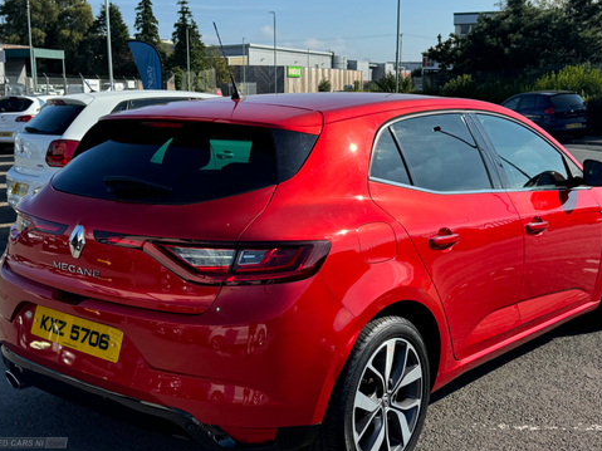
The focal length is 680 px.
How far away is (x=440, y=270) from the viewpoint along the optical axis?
3.09 m

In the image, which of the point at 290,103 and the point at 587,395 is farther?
the point at 587,395

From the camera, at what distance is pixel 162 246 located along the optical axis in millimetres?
2543

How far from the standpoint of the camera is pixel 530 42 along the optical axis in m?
37.8

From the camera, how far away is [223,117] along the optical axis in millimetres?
2956

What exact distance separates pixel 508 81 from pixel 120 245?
32.6 metres

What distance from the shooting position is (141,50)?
832 inches

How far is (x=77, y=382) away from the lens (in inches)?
107

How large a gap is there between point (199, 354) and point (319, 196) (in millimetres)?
772

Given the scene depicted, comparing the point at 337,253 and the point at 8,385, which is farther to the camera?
the point at 8,385

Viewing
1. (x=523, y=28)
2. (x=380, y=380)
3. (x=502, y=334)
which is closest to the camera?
(x=380, y=380)

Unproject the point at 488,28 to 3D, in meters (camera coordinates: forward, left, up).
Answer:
(39.93, -10.87, 11.46)

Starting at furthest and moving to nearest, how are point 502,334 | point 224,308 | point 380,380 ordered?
point 502,334
point 380,380
point 224,308

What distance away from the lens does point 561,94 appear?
21.4 metres

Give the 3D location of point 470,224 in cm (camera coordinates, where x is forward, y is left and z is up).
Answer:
(331, -82, 1)

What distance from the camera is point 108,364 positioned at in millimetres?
2629

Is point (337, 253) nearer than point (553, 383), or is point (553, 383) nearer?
point (337, 253)

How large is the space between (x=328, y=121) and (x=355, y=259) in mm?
656

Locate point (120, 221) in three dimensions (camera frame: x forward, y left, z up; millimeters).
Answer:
(2661, 708, 15)

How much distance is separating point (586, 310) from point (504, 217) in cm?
146

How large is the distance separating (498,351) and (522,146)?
48.5 inches

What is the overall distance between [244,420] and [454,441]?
131 centimetres

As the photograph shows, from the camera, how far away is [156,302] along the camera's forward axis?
2533mm
